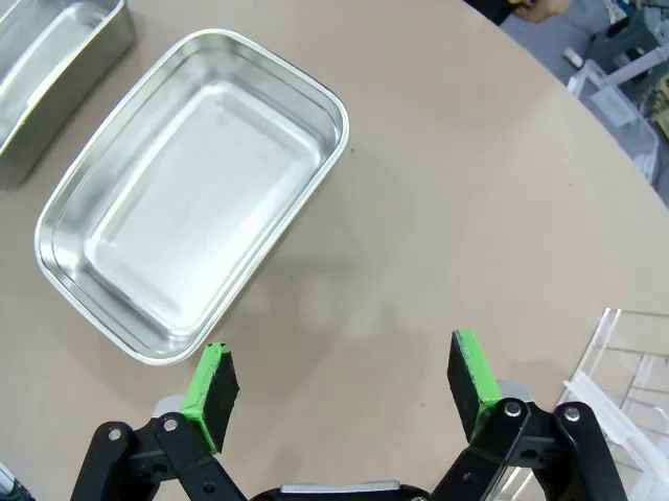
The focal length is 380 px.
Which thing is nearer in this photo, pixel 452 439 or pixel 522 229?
pixel 452 439

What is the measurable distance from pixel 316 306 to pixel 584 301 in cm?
23.2

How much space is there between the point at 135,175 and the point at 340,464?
9.85 inches

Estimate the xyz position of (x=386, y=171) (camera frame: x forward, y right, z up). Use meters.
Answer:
(0.264, 0.036, 0.061)

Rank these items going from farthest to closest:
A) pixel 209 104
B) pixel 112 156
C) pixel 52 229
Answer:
pixel 209 104 → pixel 112 156 → pixel 52 229

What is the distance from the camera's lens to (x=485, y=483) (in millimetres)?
68

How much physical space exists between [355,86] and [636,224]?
0.31m

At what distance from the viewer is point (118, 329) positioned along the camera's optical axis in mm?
191

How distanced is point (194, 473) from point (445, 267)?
0.735 feet

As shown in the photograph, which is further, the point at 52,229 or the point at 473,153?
the point at 473,153

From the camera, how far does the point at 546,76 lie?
29.6 cm

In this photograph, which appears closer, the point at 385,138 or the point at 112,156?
the point at 112,156

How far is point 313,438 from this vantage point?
9.50 inches

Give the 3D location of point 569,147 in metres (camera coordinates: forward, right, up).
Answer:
(0.292, 0.214, 0.101)

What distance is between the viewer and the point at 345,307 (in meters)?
0.25

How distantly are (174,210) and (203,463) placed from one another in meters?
0.20

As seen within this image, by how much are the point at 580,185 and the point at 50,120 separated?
1.438 ft

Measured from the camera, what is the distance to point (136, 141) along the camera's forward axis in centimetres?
22.9

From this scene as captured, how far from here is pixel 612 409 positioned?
164 millimetres

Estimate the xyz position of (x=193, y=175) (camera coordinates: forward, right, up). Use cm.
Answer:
(24.5, -9.7, 5.7)

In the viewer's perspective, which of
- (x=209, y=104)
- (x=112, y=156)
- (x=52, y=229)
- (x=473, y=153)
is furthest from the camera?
(x=473, y=153)

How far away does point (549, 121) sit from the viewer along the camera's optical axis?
11.44 inches

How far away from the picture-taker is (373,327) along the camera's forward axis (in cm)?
25.3
